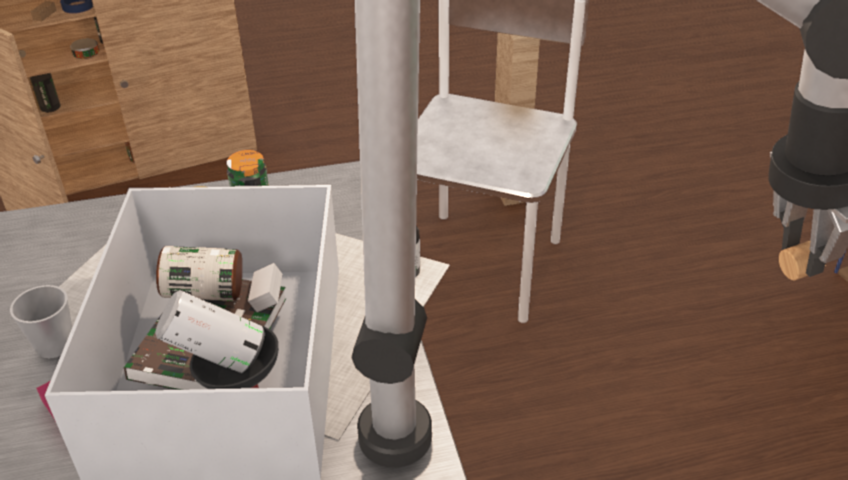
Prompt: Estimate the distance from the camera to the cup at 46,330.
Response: 1.25 m.

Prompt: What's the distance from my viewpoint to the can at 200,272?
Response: 1.24 m.

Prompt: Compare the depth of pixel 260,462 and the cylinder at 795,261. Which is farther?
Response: Pixel 260,462.

